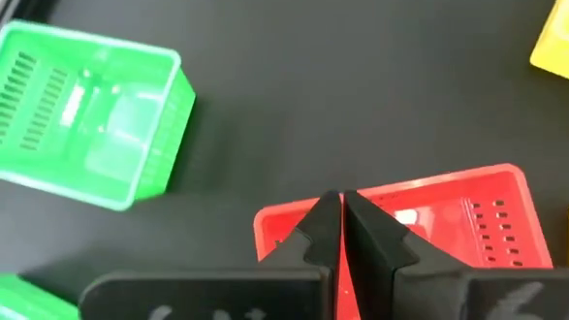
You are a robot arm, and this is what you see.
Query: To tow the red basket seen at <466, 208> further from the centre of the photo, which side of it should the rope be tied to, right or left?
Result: Right
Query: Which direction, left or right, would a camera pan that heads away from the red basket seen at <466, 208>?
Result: Left
